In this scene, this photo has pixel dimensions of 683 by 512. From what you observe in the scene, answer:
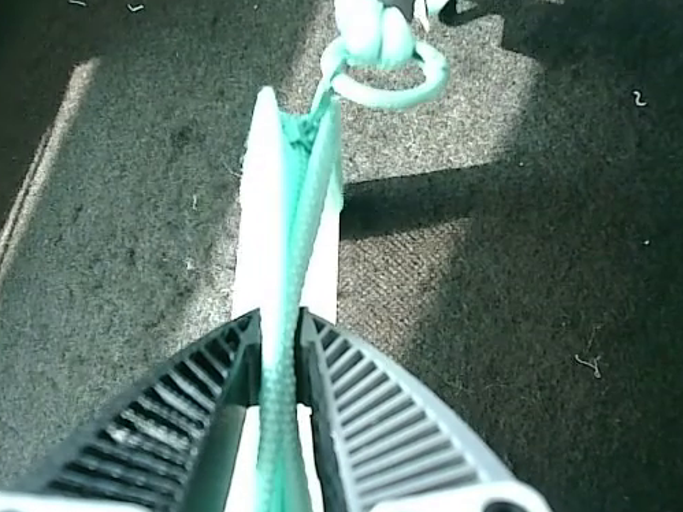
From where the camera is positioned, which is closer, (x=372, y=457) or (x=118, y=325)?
(x=372, y=457)

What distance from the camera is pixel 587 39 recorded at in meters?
0.20

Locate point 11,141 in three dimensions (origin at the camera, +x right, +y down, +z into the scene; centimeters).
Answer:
(-15.8, -5.5, 29.3)

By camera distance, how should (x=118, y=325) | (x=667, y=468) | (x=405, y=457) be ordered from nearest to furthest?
(x=405, y=457), (x=667, y=468), (x=118, y=325)

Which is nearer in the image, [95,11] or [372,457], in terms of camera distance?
[372,457]

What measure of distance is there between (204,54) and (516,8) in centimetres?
12.6

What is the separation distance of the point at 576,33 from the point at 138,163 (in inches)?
6.98

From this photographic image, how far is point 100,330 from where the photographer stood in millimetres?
257

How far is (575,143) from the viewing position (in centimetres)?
19.6

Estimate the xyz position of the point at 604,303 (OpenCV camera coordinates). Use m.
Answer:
(0.079, 0.014, 0.189)

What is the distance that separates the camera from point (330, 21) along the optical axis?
0.23 metres

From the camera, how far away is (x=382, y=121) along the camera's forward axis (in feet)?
0.73

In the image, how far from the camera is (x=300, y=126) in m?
0.15

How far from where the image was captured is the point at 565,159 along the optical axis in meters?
0.20

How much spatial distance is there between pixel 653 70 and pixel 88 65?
0.23m

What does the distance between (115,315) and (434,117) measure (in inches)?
5.94

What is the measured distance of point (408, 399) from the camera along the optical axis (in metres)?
0.10

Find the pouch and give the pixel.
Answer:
[259, 221]
